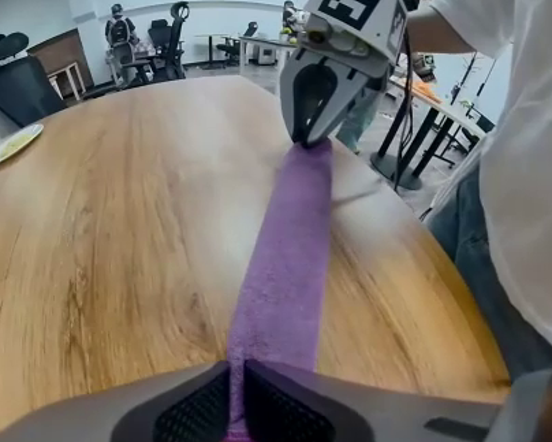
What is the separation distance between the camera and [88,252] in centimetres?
12.7

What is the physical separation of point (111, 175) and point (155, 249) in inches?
5.21

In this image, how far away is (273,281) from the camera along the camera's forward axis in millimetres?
138

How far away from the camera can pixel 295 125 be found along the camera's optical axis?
0.25 m

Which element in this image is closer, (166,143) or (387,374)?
(387,374)

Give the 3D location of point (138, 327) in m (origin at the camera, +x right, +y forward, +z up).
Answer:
(-0.087, 0.101, -0.067)

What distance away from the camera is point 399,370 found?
0.393ft

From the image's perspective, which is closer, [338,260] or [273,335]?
[273,335]

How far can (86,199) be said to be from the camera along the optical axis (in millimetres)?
165

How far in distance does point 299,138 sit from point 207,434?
0.28 metres

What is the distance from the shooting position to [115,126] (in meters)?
0.28

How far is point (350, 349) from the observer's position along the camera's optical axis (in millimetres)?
124

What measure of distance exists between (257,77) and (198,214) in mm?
4244

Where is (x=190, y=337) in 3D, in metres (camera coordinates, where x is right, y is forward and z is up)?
(-0.052, 0.106, -0.071)

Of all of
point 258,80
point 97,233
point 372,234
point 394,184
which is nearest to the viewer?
point 97,233

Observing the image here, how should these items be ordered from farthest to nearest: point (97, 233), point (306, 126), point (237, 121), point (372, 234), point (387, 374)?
1. point (237, 121)
2. point (306, 126)
3. point (372, 234)
4. point (97, 233)
5. point (387, 374)

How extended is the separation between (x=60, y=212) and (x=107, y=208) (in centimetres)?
6.0

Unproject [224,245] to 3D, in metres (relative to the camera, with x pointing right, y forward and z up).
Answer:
(-0.040, 0.158, -0.019)

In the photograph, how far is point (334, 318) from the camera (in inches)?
5.41

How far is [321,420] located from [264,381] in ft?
0.11

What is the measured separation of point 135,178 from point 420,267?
0.31 metres

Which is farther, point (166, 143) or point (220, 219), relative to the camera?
point (166, 143)

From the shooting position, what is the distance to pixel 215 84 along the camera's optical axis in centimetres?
47.1
